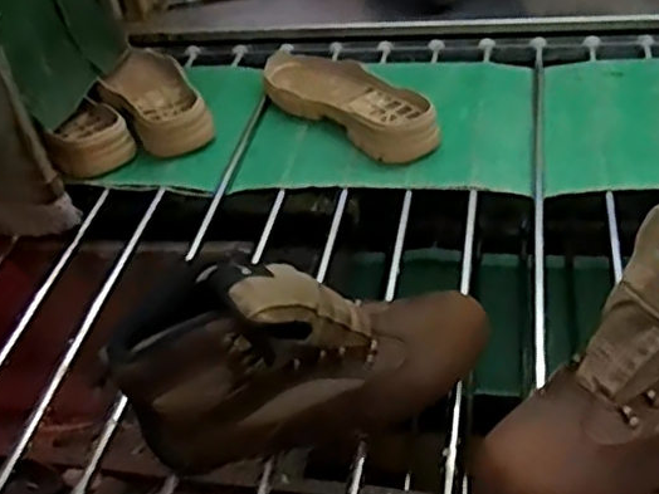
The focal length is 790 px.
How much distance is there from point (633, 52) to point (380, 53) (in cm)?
33.6

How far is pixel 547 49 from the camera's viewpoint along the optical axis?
1.06 metres

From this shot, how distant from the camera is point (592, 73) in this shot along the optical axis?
1.01 metres

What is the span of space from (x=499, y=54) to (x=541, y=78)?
0.281ft

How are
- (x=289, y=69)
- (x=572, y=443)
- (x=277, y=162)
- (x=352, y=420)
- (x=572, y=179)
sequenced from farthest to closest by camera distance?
(x=289, y=69) > (x=277, y=162) > (x=572, y=179) > (x=352, y=420) > (x=572, y=443)

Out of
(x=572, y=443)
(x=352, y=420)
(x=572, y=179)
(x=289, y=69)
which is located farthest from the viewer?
(x=289, y=69)

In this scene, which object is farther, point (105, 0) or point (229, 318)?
point (105, 0)

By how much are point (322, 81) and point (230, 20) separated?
26.1 cm

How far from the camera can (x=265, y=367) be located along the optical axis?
0.55 meters

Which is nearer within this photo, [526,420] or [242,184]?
[526,420]

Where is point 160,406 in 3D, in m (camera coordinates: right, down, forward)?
(-0.116, 0.111, 0.551)

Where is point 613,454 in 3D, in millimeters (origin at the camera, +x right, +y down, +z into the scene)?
(194, 142, 522)

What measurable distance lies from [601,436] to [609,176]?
39.6 cm

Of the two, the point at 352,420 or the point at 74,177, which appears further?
the point at 74,177

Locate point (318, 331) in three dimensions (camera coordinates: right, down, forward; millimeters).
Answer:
(-7, 60, 556)

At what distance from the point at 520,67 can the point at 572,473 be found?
2.181 ft

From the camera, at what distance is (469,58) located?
1080 millimetres

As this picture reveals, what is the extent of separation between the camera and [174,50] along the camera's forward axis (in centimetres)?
114.4

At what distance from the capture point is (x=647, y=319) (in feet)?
1.69

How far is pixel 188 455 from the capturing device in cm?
57.8

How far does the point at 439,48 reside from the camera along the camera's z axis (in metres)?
1.10

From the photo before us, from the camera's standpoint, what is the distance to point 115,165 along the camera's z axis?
0.93m

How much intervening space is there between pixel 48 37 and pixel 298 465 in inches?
23.10
